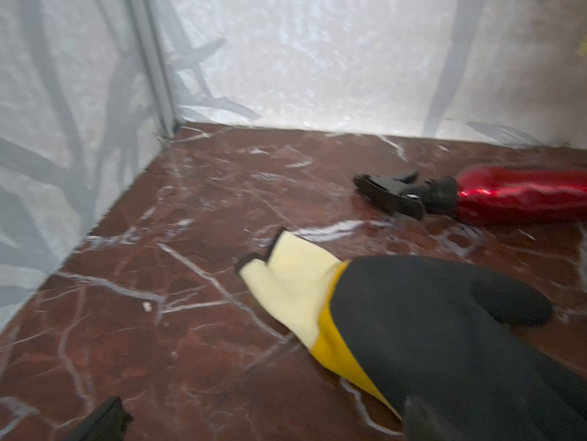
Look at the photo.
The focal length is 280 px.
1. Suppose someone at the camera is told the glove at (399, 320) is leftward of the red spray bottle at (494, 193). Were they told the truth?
Yes
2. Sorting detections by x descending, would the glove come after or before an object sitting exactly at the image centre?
Before
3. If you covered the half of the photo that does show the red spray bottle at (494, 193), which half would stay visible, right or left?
Left
